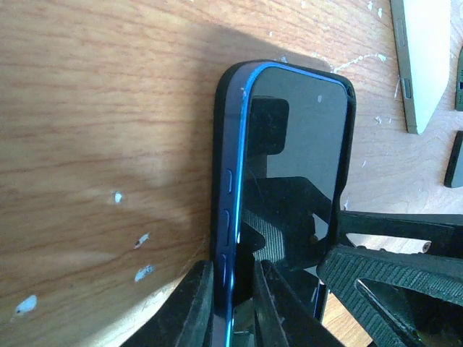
* **the phone located at (283, 116) lateral side vs the fingertips:** right
* **the phone located at (283, 116) depth along approach from the fingertips:** 0.023 m
* **the phone located at (283, 116) vert. offset from the gripper's centerline, wrist cam:** up: 0.049 m
